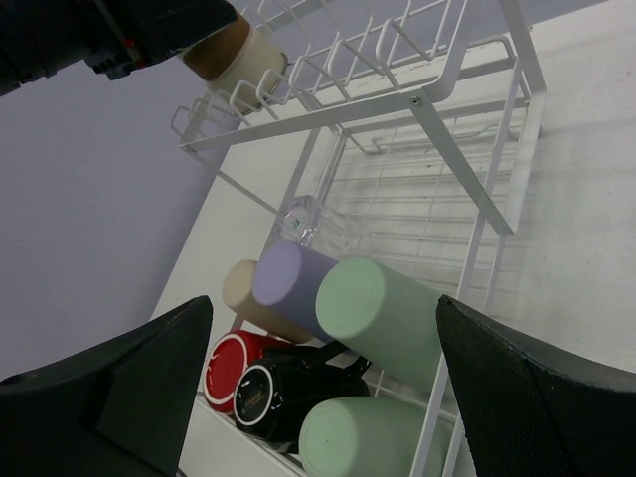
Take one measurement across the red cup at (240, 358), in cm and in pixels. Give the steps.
Physical size ≈ 8.2 cm
Opposite edges: (206, 397), (261, 335)
Apparent size = √((261 − 206)² + (397 − 335)²) = 83 px
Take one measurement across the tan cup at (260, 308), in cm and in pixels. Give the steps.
Physical size ≈ 9.1 cm
Opposite edges: (231, 269), (281, 337)
Apparent size = √((281 − 231)² + (337 − 269)²) = 84 px
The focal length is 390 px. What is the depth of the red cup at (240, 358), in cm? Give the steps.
Depth = focal length × physical size ÷ apparent size = 390 × 8.2 ÷ 83 = 38.5 cm
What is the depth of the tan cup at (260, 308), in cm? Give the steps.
Depth = focal length × physical size ÷ apparent size = 390 × 9.1 ÷ 84 = 42.2 cm
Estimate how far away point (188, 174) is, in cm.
91.5
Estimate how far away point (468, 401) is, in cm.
11.4
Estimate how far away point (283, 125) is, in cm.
29.9
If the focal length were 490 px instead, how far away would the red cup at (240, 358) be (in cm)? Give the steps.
Depth = focal length × physical size ÷ apparent size = 490 × 8.2 ÷ 83 = 48.4 cm
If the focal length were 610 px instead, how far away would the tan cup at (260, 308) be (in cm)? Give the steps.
Depth = focal length × physical size ÷ apparent size = 610 × 9.1 ÷ 84 = 66.1 cm
